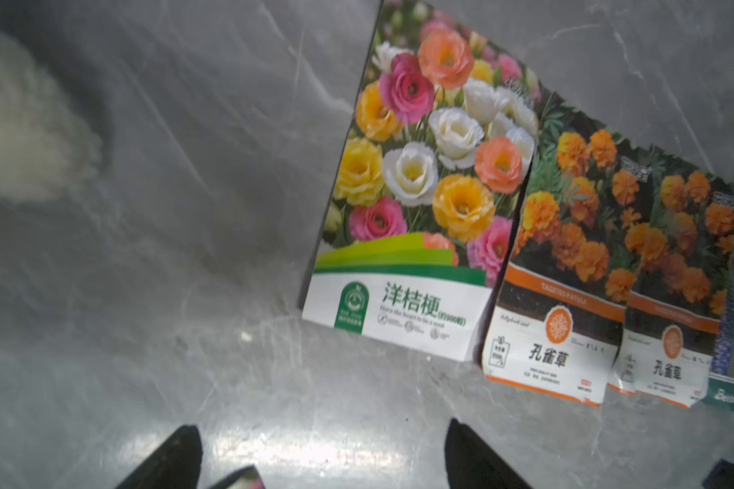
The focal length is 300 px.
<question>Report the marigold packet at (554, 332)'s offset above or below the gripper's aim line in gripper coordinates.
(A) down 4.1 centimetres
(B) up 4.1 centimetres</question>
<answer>(A) down 4.1 centimetres</answer>
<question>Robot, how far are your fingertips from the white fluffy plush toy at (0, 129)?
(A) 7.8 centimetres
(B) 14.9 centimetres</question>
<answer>(B) 14.9 centimetres</answer>
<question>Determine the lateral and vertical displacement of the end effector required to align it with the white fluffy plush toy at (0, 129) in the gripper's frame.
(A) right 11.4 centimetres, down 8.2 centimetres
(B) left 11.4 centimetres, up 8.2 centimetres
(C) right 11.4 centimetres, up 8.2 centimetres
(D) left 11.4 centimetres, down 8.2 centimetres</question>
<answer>(B) left 11.4 centimetres, up 8.2 centimetres</answer>
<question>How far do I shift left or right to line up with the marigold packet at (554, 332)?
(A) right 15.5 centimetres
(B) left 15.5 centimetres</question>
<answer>(A) right 15.5 centimetres</answer>
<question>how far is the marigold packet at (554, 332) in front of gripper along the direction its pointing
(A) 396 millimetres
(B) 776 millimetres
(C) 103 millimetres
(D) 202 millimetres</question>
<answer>(C) 103 millimetres</answer>
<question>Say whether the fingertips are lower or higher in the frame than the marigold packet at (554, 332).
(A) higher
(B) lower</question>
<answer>(B) lower</answer>
